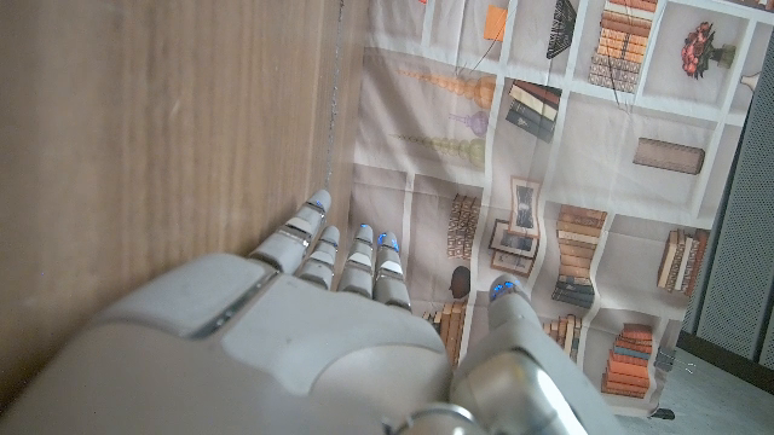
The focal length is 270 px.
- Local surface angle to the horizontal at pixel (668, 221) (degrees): 90
